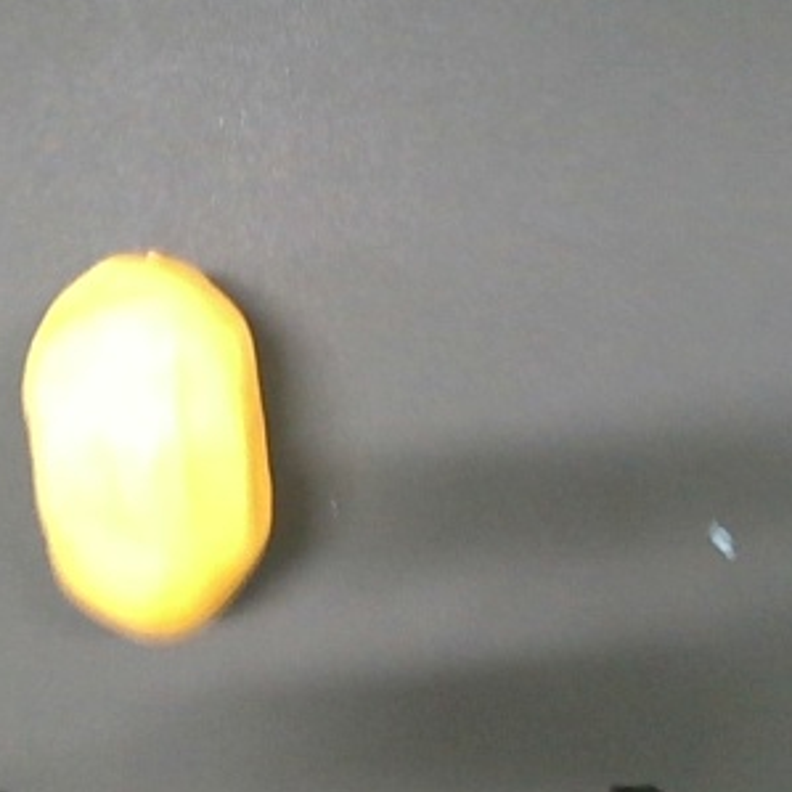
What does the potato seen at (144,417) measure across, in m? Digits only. 0.055
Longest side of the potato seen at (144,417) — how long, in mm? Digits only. 95
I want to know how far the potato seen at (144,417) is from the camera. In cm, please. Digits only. 23.3
